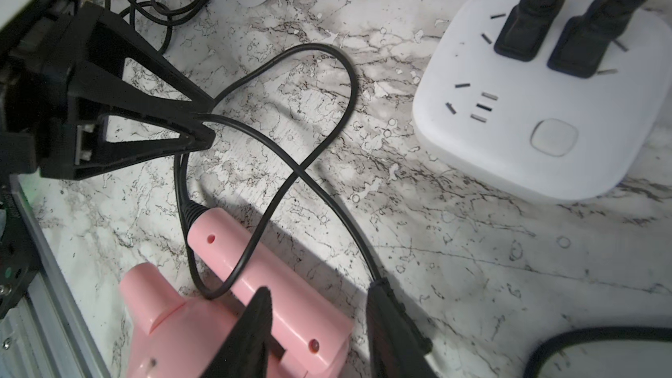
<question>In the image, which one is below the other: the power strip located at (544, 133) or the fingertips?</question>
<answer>the fingertips</answer>
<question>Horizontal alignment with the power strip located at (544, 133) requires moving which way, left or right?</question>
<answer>right</answer>
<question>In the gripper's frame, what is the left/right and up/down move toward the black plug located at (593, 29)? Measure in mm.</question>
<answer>116mm to the right, then 80mm up</answer>
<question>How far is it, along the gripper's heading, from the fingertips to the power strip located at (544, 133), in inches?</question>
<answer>2.3in</answer>
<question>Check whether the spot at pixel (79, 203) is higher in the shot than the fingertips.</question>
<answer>yes</answer>
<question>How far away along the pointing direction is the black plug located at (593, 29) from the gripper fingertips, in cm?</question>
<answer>6.3cm</answer>
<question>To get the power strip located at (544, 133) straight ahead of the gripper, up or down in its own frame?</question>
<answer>up</answer>
